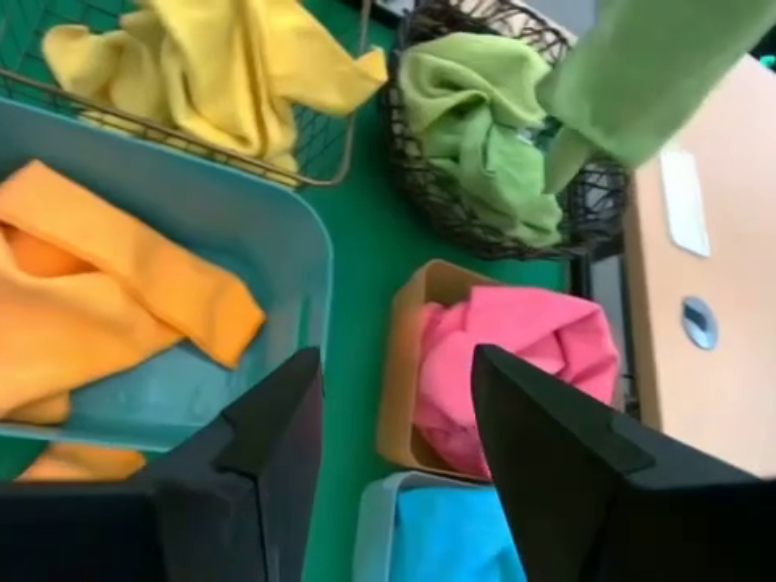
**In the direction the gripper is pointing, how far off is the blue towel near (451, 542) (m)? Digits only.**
0.200

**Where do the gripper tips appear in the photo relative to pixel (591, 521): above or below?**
above

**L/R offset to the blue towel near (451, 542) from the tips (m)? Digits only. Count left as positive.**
-0.069

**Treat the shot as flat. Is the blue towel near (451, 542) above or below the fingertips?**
below

